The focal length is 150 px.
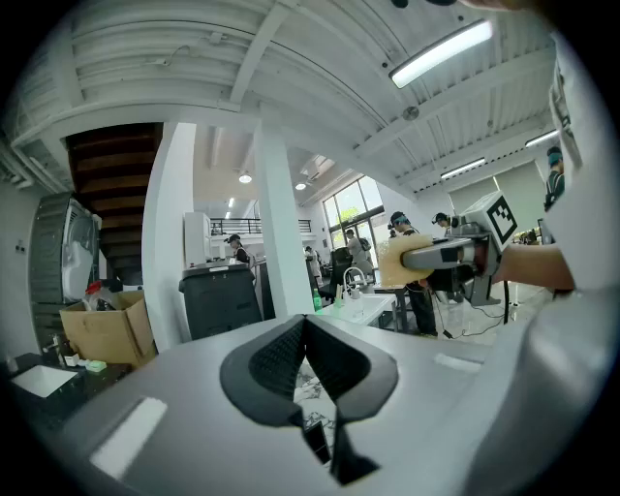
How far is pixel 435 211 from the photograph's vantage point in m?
4.008

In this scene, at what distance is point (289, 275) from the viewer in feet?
3.074

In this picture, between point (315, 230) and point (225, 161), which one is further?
point (315, 230)

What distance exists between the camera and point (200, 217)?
70.67 inches

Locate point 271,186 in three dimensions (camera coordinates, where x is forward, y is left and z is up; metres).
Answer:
(1.003, 0.258, 0.432)

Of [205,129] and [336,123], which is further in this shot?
[205,129]

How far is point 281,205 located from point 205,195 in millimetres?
4812

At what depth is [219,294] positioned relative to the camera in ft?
3.045

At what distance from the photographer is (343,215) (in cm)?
696.7

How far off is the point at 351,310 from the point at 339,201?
21.559 ft

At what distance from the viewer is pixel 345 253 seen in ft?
7.184

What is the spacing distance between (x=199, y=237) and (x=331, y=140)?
2267 mm

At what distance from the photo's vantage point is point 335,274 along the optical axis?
81.63 inches

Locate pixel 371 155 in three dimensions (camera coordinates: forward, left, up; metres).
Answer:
(2.317, -1.186, 1.668)

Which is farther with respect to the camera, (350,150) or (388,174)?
(388,174)

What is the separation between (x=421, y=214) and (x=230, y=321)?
6.045m

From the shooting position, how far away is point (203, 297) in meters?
0.862
